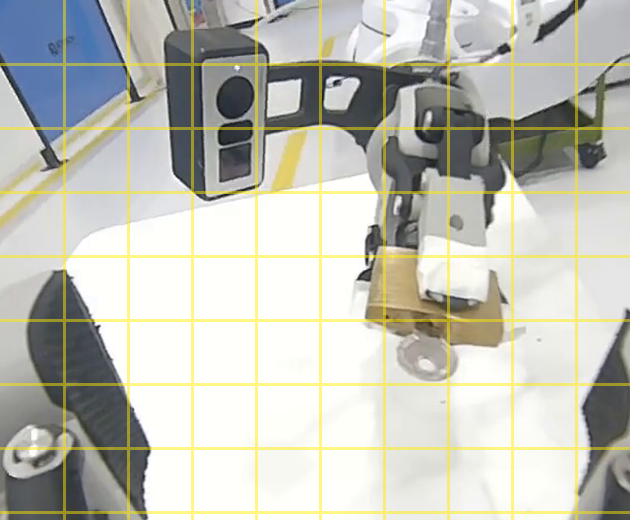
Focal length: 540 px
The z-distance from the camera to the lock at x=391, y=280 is 0.18 m.
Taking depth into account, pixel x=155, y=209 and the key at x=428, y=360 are 2.51 m apart.
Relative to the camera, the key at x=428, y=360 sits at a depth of 0.16 m.
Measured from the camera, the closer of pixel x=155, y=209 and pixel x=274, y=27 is pixel x=155, y=209.
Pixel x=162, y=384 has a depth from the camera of 0.47 m.
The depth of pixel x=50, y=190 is 3.06 m.
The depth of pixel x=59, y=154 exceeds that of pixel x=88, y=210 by 0.78 m.
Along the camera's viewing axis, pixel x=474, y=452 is 0.33 m out.
